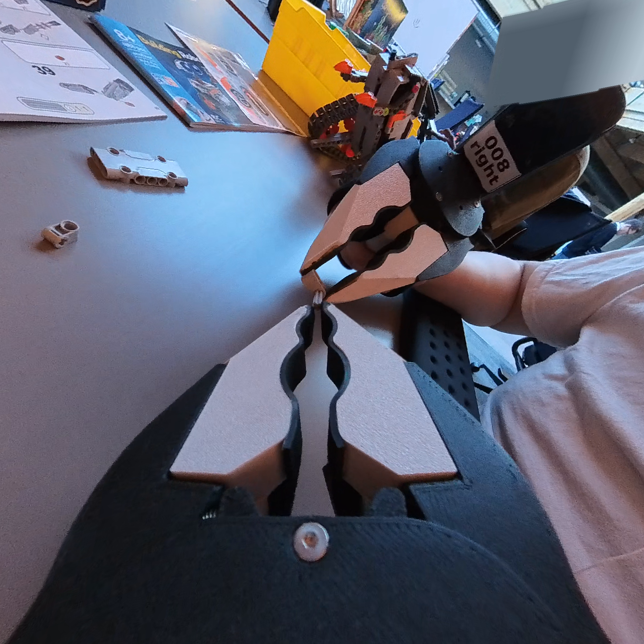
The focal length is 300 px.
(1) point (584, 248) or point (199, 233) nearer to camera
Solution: Point (199, 233).
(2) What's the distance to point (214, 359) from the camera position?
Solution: Approx. 171 mm.
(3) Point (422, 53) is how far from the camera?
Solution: Approx. 3077 mm.
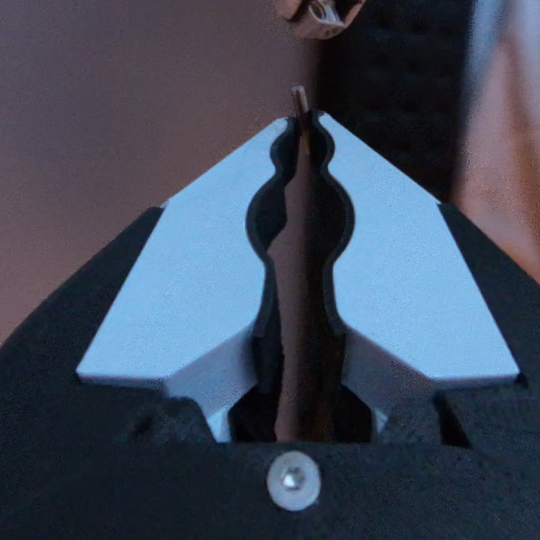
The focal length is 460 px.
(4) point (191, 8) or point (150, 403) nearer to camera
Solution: Point (150, 403).
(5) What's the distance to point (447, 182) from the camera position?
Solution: Approx. 266 mm.
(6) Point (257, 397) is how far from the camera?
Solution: Approx. 291 mm.
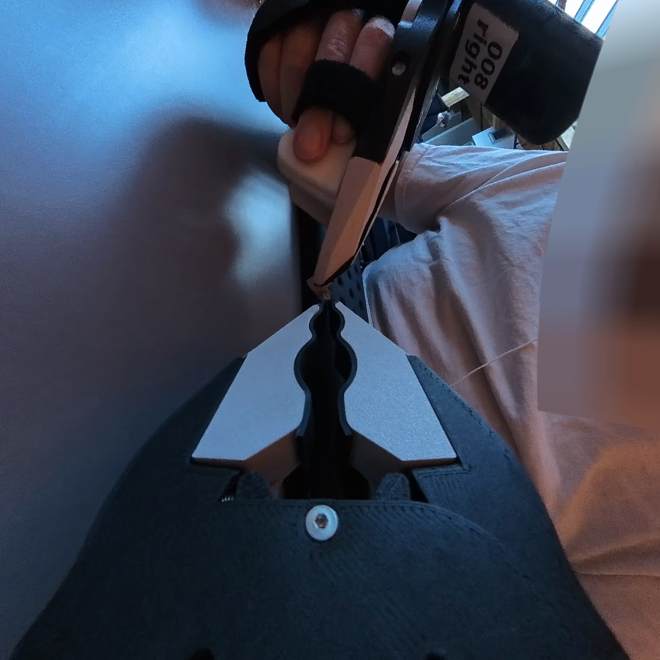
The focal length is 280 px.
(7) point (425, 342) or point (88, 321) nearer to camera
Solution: Point (88, 321).
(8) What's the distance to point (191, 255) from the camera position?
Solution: Approx. 127 mm.
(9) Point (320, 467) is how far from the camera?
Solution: Approx. 161 mm.
